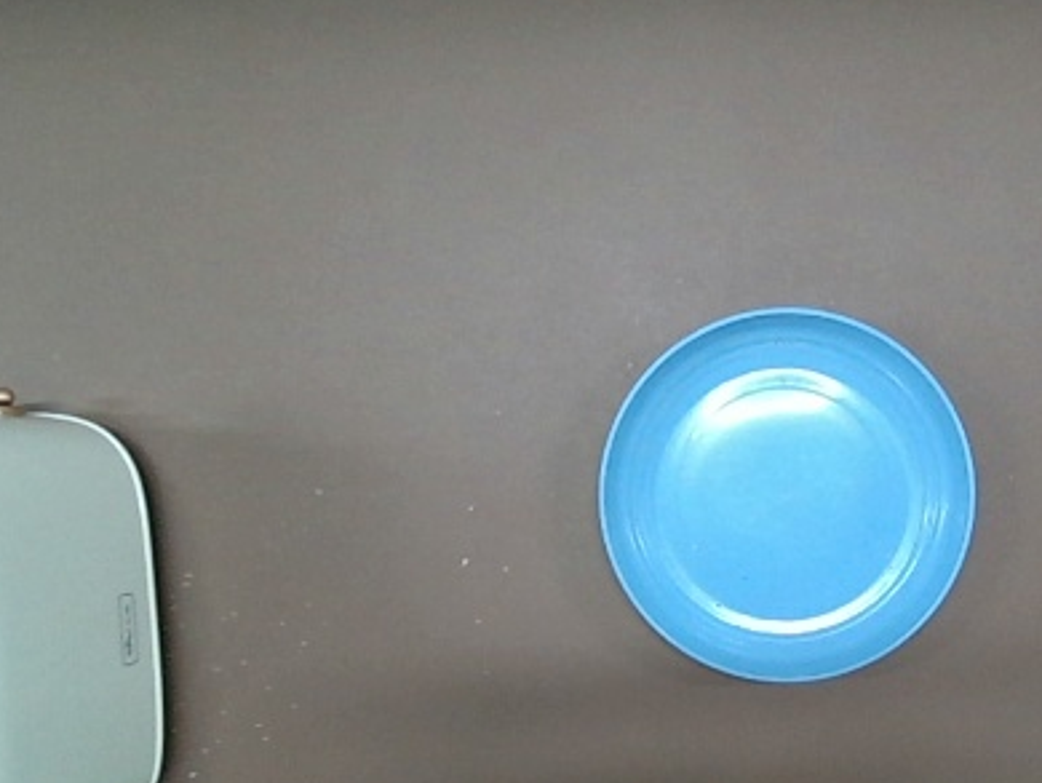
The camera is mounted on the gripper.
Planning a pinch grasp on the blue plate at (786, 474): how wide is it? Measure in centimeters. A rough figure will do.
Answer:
20
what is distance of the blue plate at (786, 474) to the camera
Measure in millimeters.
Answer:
563
